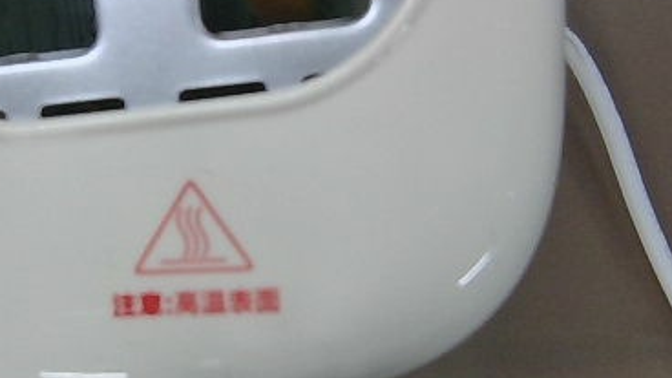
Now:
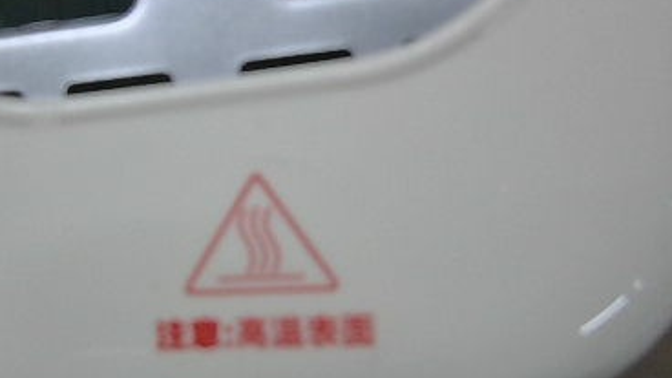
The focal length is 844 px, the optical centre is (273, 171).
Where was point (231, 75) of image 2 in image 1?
[171, 103]
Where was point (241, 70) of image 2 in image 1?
[180, 98]
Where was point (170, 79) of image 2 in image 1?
[124, 104]
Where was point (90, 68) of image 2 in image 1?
[59, 93]
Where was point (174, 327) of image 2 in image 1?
[126, 299]
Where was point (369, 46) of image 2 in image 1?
[279, 82]
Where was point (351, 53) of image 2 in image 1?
[265, 87]
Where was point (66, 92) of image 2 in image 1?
[40, 114]
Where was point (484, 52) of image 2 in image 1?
[365, 89]
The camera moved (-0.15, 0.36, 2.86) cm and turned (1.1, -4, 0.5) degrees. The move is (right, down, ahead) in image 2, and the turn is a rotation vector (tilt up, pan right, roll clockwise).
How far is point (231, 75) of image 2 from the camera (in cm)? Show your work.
Same point in image 1: (171, 103)
Lens distortion: small
Without the rotation = (171, 103) rotated by (-1.1, 4, -0.5) degrees = (230, 120)
Parallax in y = 120 - 75 = 45 px
Pixels from centre = 120 - 171 = -51 px
Depth = (focal length * move down - pixels from centre * move ahead) / parallax = (844 * 0.36 - (-51) * 2.86) / 45 = (303.84 - (-145.86)) / 45 = 449.7 / 45 = 10.0 cm
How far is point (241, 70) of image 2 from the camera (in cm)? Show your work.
Same point in image 1: (180, 98)
Lens distortion: small
Without the rotation = (180, 98) rotated by (-1.1, 4, -0.5) degrees = (239, 115)
Parallax in y = 115 - 70 = 45 px
Pixels from centre = 115 - 171 = -56 px
Depth = (focal length * move down - pixels from centre * move ahead) / parallax = (844 * 0.36 - (-56) * 2.86) / 45 = (303.84 - (-160.16)) / 45 = 464 / 45 = 10.3 cm
